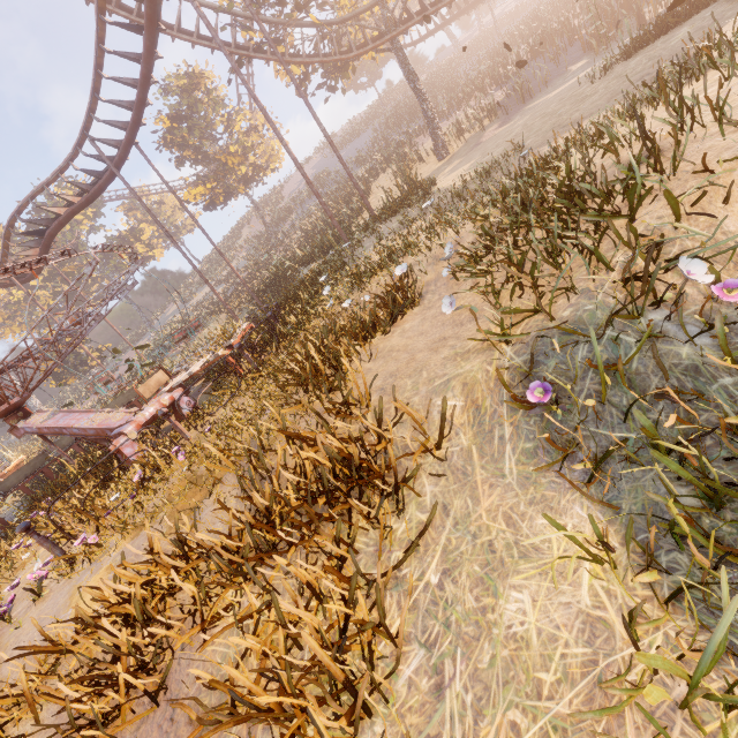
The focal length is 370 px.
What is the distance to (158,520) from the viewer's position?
13.6 ft

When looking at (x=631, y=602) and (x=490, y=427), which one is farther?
(x=490, y=427)

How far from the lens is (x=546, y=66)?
19250 mm

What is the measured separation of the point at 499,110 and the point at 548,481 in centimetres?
2537

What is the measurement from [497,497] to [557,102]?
13951mm

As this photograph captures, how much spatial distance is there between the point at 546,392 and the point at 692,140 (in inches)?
92.1

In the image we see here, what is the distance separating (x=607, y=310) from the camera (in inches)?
85.3

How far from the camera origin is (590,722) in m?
1.23

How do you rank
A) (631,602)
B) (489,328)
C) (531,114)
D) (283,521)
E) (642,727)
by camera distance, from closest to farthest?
(642,727), (631,602), (283,521), (489,328), (531,114)

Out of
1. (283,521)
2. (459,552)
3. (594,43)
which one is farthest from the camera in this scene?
(594,43)

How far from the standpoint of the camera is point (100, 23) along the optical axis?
1196cm

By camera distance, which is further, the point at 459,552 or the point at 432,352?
the point at 432,352

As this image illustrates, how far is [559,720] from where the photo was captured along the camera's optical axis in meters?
1.28

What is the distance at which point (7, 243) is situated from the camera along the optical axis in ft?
57.2

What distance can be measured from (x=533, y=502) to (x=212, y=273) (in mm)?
58605

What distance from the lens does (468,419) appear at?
259 cm

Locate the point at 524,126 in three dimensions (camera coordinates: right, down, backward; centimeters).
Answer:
(503, -788, -1198)

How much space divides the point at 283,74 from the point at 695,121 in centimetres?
2396

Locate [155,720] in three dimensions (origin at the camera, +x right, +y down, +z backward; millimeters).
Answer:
(-1304, 2141, -2250)

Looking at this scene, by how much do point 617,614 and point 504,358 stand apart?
1.49 metres

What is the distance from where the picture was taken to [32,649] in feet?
9.62

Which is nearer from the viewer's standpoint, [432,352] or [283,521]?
[283,521]

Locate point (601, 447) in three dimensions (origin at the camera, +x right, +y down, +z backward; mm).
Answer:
(1254, 426, -1992)
